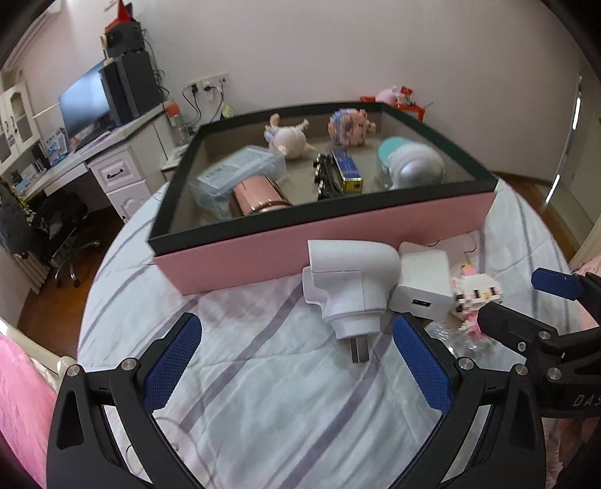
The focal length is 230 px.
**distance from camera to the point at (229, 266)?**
0.148 meters.

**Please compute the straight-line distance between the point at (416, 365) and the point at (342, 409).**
0.051 meters.

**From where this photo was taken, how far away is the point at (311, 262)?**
0.113 meters.

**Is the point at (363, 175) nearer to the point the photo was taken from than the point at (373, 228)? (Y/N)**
N.

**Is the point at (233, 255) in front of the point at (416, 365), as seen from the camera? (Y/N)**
N.

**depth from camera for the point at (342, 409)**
0.102 meters.

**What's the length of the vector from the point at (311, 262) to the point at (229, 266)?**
0.062 meters.

